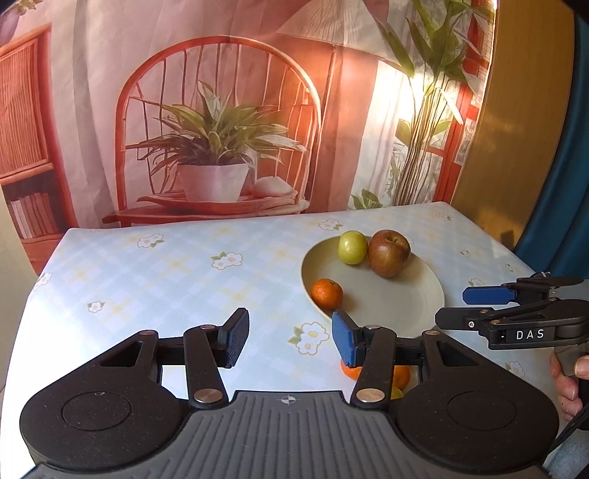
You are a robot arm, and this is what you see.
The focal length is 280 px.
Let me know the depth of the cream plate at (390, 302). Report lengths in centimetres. roughly 33.8 cm
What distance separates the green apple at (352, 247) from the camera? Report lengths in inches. roughly 14.6 in
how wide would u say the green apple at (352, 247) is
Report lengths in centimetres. roughly 4.2 cm
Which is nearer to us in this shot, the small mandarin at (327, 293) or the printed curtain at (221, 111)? the small mandarin
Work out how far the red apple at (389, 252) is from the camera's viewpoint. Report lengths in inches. roughly 13.5 in
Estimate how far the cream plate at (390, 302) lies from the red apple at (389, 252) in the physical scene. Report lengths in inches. roughly 2.6 in
